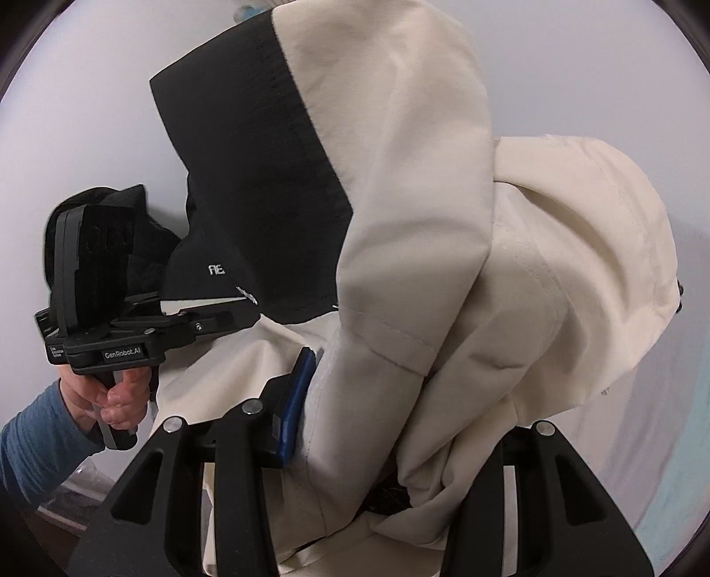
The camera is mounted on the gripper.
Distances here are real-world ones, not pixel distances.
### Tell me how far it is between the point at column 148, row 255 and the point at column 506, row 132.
approx 85.1 centimetres

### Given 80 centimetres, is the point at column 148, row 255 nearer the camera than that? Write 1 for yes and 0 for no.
1

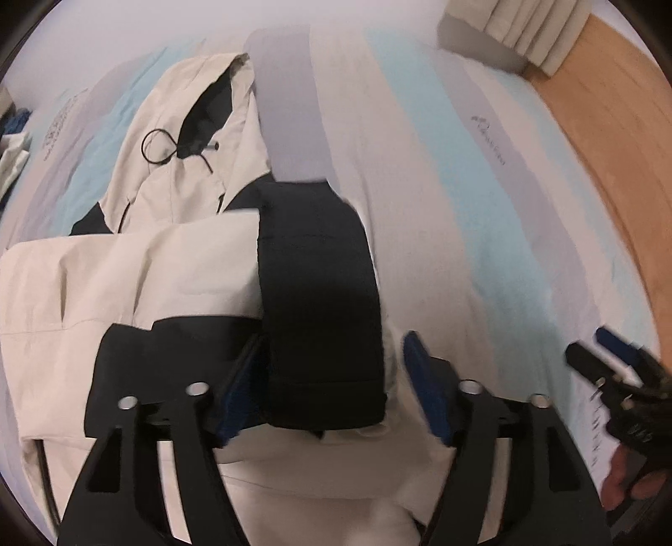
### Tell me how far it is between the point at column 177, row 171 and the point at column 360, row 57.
approx 43.8 centimetres

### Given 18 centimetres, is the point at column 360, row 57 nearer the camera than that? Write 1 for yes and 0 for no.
0

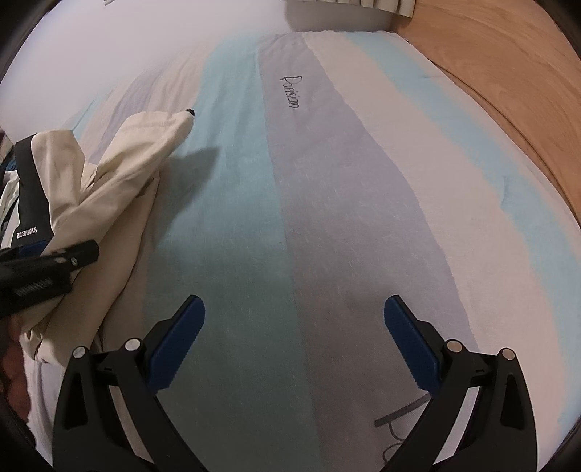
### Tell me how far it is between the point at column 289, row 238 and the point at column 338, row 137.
approx 18.3 centimetres

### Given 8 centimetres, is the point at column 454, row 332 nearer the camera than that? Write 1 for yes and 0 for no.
0

